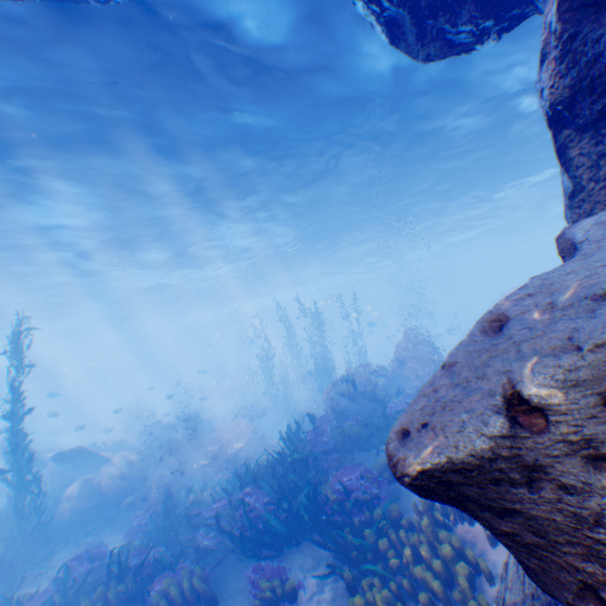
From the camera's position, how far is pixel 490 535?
262 inches

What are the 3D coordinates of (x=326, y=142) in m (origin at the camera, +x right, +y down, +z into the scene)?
(0.98, -6.77, 16.23)

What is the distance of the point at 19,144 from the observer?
1238 centimetres

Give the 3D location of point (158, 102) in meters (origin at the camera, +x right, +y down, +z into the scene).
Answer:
(-4.37, -6.09, 11.70)

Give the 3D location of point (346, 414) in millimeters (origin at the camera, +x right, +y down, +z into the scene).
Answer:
(1409, 3509, 13434)

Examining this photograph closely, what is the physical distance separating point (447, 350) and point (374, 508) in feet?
129

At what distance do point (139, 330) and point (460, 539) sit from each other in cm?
6619

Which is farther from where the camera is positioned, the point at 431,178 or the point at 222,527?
the point at 431,178

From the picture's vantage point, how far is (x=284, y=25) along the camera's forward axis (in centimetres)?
967

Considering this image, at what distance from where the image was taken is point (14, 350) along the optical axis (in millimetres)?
16086

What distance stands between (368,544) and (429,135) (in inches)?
636

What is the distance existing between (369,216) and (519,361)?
89.2 ft

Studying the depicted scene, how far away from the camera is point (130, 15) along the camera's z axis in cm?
853

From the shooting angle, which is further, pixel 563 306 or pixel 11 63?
pixel 11 63

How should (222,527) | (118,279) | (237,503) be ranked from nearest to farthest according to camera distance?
(222,527) < (237,503) < (118,279)

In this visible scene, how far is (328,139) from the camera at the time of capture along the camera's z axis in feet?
52.7

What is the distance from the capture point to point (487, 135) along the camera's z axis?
61.9ft

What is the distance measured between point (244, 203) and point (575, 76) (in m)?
18.9

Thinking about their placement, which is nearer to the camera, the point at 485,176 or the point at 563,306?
the point at 563,306

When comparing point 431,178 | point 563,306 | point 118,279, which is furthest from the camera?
point 118,279

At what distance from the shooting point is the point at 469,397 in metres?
2.54

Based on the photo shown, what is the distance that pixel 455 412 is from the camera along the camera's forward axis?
2540mm

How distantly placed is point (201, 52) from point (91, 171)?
7.32 metres
